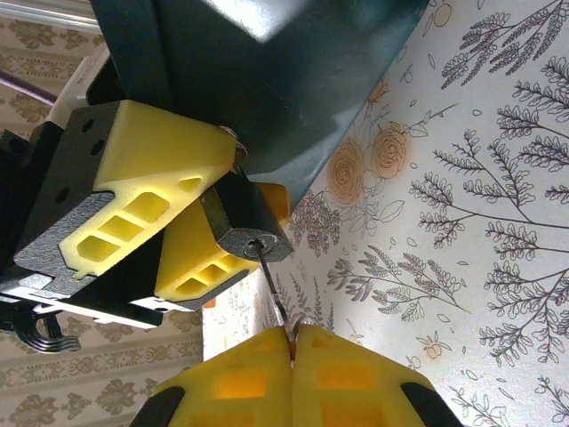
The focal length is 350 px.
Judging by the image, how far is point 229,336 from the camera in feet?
1.595

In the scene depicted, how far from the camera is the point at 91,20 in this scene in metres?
0.664

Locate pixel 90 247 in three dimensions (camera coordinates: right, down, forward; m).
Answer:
(-0.063, 0.011, 0.111)

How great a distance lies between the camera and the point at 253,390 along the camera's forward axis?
7.3cm

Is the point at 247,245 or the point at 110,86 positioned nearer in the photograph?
the point at 247,245

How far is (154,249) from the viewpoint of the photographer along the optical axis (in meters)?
0.148

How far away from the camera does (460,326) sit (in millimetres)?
143

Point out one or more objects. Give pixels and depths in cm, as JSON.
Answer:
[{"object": "blue box", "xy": [293, 71], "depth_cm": 9.7}]

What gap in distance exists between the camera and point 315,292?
257 millimetres

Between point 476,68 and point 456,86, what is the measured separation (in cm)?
1.1

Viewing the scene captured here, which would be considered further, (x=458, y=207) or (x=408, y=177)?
(x=408, y=177)

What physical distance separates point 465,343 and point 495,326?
0.017 m

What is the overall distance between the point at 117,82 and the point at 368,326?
0.184 meters

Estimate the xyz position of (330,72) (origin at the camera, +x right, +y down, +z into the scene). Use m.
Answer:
(0.012, -0.039, 0.095)

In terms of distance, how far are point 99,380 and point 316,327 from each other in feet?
2.442

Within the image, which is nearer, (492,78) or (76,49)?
(492,78)

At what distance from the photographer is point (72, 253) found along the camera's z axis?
0.349 feet

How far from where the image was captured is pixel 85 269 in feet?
0.373
